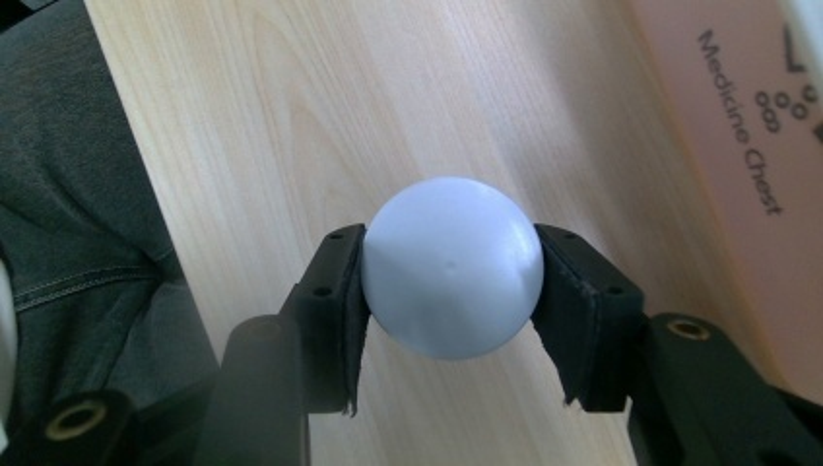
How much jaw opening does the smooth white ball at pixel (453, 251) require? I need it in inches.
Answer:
around 1.6 in
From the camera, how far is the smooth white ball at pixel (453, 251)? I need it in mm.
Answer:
around 91 mm
